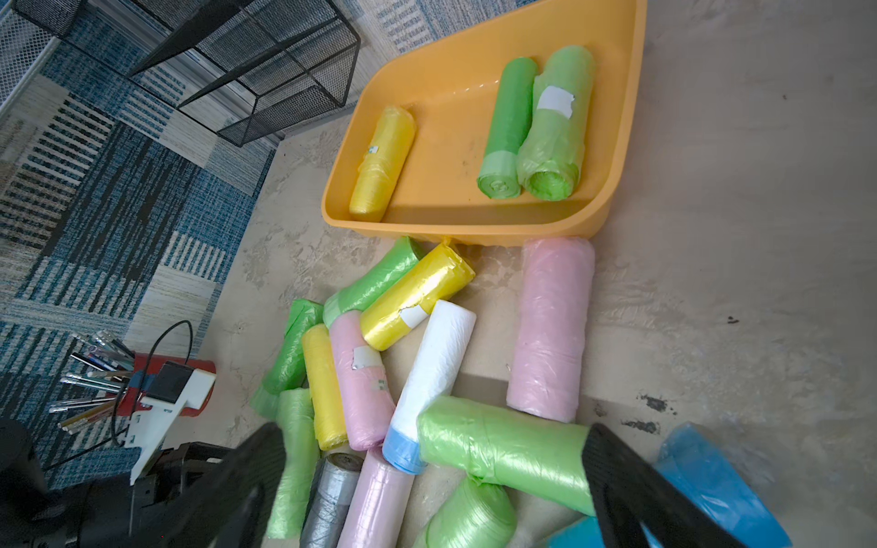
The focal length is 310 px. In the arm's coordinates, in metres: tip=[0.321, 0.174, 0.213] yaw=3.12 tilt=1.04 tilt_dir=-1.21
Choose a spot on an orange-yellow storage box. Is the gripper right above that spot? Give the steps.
Orange-yellow storage box: at (450, 228)
Where the gripper would land: (553, 443)
Offset right in the picture ≈ -0.059 m
Offset up in the picture ≈ 0.165 m
Picture right, in the arm's axes = (cos(yaw), sin(yaw)) = (cos(3.12), sin(3.12)) = (-1.000, 0.022)
Picture up, in the arm's axes = (-sin(yaw), cos(yaw)) = (-0.022, -1.000)
Move = offset right × picture right + offset up × picture up = -0.059 × (-1.000, 0.022) + 0.165 × (-0.022, -1.000) = (0.055, -0.166) m
Target = tip + move = (0.321, 0.174) + (0.055, -0.166) = (0.376, 0.008) m
Length of the move = √(0.055² + (-0.166)²) = 0.175 m
Lined up (within 0.02 m)? 0.175 ≥ 0.02, so no
